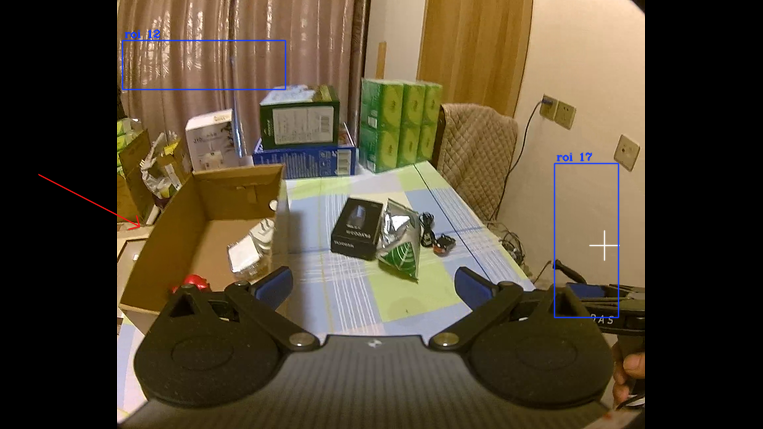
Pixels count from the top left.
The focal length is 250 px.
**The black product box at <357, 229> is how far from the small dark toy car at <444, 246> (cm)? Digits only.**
17.3

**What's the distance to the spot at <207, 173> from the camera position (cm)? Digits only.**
41.3

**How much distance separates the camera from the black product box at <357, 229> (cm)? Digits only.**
44.8

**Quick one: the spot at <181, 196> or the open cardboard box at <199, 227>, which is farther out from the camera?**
open cardboard box at <199, 227>

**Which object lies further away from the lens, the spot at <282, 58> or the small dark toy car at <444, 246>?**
spot at <282, 58>

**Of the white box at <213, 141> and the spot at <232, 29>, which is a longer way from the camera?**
spot at <232, 29>

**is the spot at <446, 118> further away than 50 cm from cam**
yes

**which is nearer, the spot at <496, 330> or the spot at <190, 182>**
spot at <496, 330>

